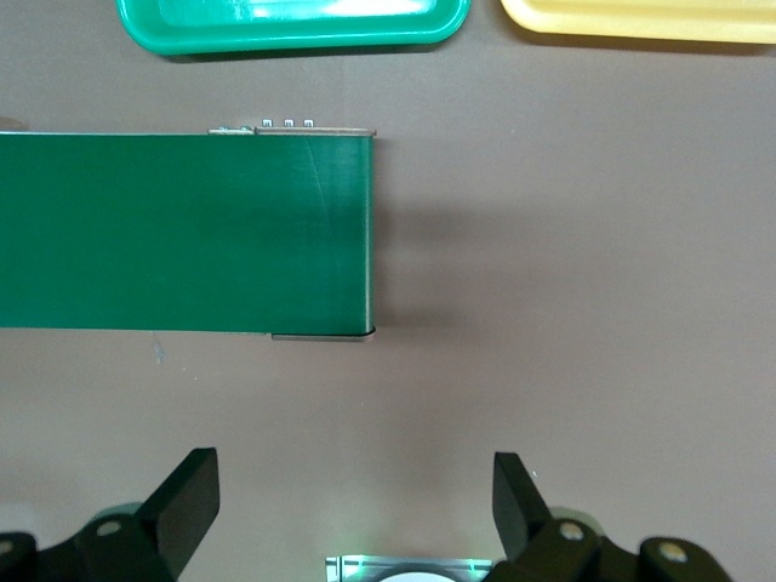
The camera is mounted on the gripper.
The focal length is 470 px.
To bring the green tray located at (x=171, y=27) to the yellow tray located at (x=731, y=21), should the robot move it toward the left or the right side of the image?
right

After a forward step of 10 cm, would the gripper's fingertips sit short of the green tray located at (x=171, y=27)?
yes

